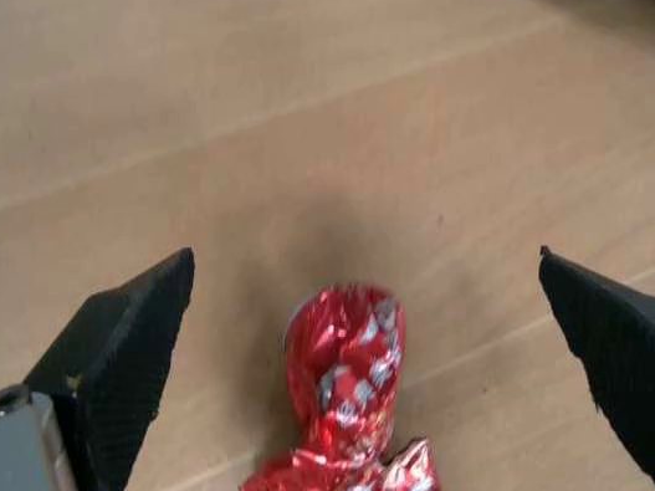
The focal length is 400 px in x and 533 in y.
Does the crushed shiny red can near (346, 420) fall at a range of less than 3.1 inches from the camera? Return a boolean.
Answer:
False
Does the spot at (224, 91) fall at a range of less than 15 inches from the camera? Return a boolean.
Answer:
True
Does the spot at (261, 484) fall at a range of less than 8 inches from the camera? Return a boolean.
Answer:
True
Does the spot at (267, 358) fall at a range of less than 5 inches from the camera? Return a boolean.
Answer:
False
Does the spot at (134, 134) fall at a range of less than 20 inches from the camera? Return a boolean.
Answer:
True
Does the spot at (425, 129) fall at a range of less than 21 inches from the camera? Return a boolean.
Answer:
True
